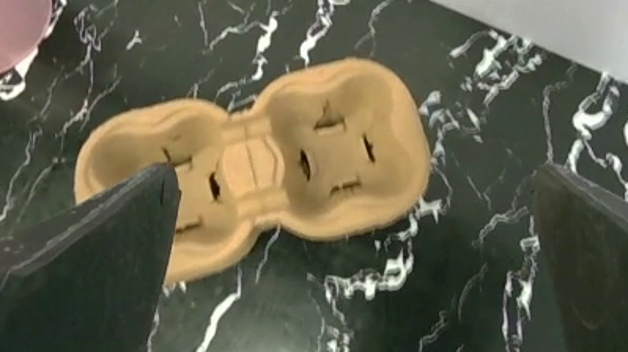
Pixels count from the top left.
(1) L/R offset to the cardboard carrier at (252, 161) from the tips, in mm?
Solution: left: 64 millimeters
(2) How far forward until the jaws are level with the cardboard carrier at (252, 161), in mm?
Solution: 132 millimeters
